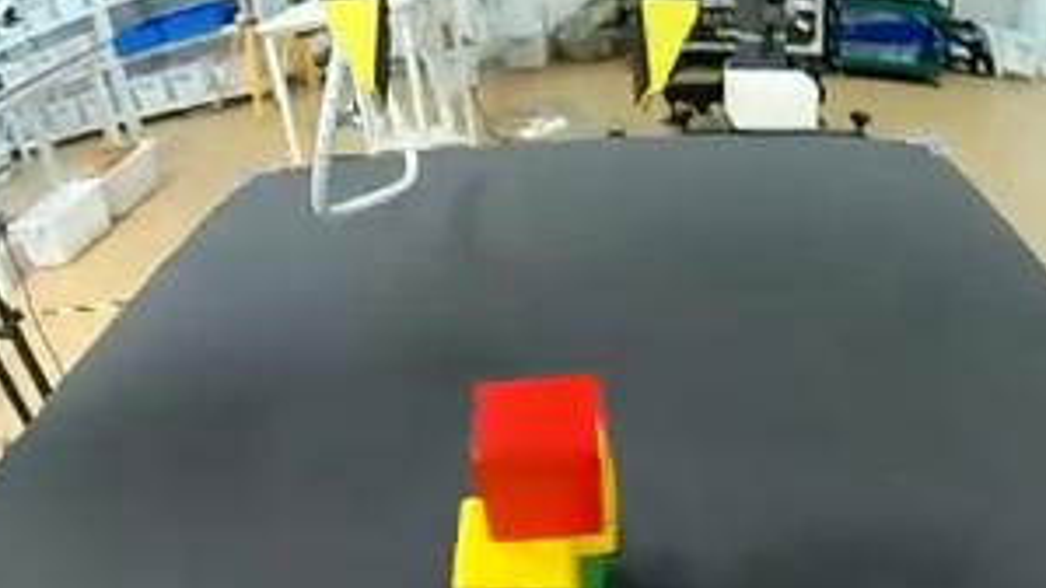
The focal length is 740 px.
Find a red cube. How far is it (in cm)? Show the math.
Location: (536, 446)
Endpoints: (534, 378), (542, 535)
Apparent size = √((542 − 534)² + (535 − 378)²) = 157 px
Real size ≈ 3.9 cm
Distance = focal length × real size ÷ apparent size = 740 × 3.9 ÷ 157 = 18.4 cm
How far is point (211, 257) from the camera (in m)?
0.555
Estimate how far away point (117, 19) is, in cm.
385.9
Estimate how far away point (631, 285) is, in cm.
44.3
